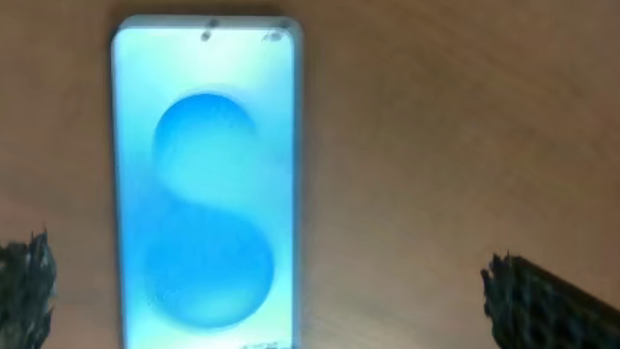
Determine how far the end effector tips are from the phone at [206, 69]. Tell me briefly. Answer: The phone at [206, 69] is located 11.2 cm from the end effector's fingertips.
